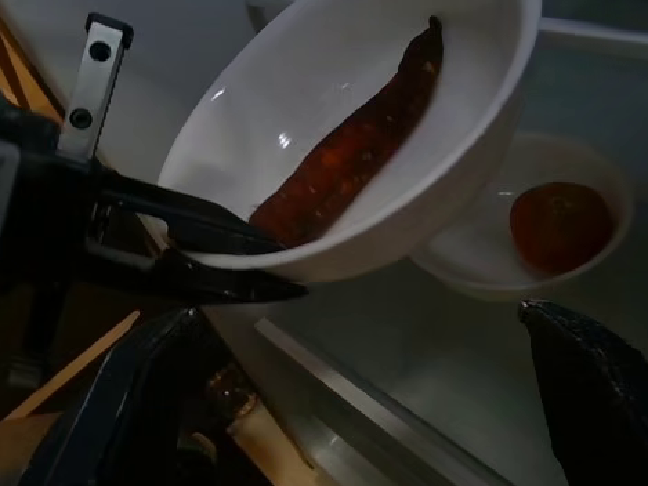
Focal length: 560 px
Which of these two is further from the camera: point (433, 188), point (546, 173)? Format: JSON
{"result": "point (546, 173)"}
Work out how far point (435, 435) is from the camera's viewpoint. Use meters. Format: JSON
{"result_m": 0.383}
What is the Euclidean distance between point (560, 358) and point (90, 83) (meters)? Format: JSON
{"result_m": 0.147}
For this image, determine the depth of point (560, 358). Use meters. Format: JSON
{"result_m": 0.092}
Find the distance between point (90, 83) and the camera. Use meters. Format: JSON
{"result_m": 0.165}
